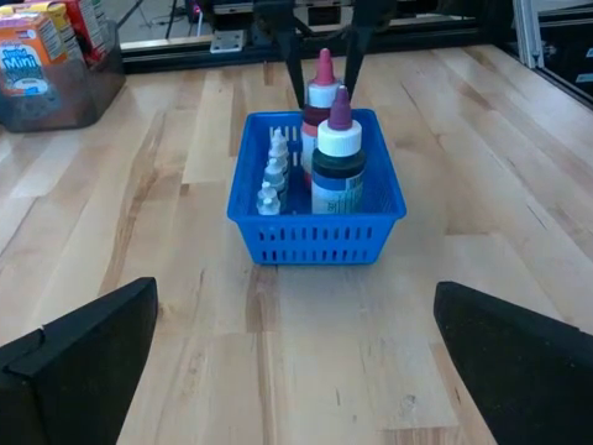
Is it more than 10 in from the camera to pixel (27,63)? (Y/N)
Y

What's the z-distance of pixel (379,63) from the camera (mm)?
605 mm

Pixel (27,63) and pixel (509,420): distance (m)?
0.52 m

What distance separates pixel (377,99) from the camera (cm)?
51 cm

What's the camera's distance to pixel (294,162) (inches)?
15 in

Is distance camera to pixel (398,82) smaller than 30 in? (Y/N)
Y

